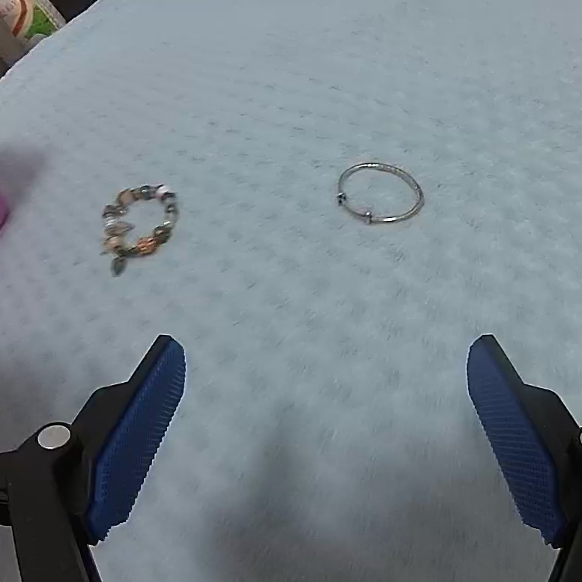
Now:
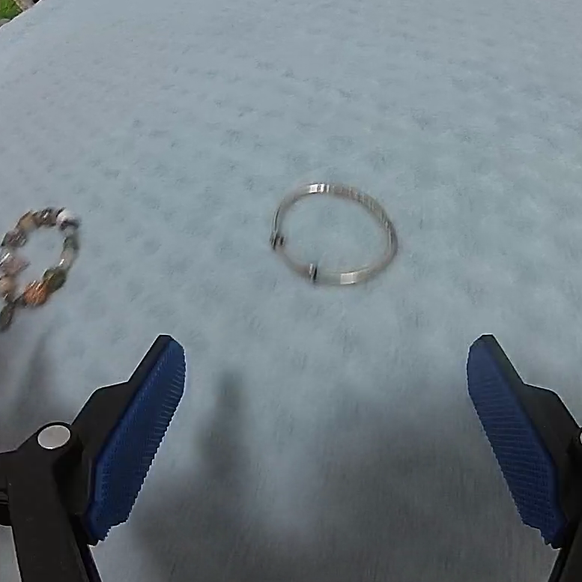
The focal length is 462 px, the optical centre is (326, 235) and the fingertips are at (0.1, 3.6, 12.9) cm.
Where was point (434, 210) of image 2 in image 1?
[447, 176]
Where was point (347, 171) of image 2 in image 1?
[386, 154]
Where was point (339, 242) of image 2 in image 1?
[384, 199]
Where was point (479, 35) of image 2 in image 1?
[477, 58]
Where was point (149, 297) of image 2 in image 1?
[248, 240]
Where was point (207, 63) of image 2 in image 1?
[265, 78]
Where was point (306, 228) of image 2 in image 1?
[360, 190]
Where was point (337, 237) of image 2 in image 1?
[383, 196]
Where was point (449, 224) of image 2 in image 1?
[458, 185]
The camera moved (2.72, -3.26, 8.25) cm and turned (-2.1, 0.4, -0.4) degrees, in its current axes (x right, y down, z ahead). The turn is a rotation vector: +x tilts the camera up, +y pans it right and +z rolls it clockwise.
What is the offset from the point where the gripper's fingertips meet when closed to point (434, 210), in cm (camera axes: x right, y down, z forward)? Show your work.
In image 1: (447, 176)
Lens distortion: small
Corrected for the turn = (447, 176) rotated by (2.1, -0.4, 0.4) degrees = (445, 160)
Disparity in y = 160 − 210 = -50 px
Pixels from centre = 160 − 235 = -75 px
Depth = (focal length × move down − pixels from centre × move ahead) / disparity = (462 × (-3.26) − (-75) × 8.25) / (-50) = (-1506.12 − (-618.75)) / (-50) = -887.37 / (-50) = 17.7 cm
Right of the camera = (x − centre x) × depth / focal length = (434 − 326) × 17.7 / 462 = 4.1 cm
Down from the camera = (y − centre y) × depth / focal length = (210 − 235) × 17.7 / 462 = -1.0 cm
Offset = (right, down, depth) − fingertips = (4.1, -1.0, 17.7) − (0.1, 3.6, 12.9) = (4.0, -4.6, 4.8) cm
Would the fingertips close on that exact spot? no
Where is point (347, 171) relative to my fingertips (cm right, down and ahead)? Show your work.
In image 1: (386, 154)
Lens distortion: small
Corrected for the turn = (386, 154) rotated by (2.1, -0.4, 0.4) degrees = (384, 137)
Disparity in x = 384 − 347 = 37 px
Pixels from centre = 384 − 326 = 58 px
Depth = (focal length × move right − pixels from centre × move ahead) / disparity = (462 × 2.72 − 58 × 8.25) / 37 = (1256.64 − 478.5) / 37 = 778.14 / 37 = 21.0 cm
Right of the camera = (x − centre x) × depth / focal length = (347 − 326) × 21.0 / 462 = 1.0 cm
Down from the camera = (y − centre y) × depth / focal length = (171 − 235) × 21.0 / 462 = -2.9 cm
Offset = (right, down, depth) − fingertips = (1.0, -2.9, 21.0) − (0.1, 3.6, 12.9) = (0.9, -6.5, 8.1) cm
Would the fingertips close on that exact spot? no
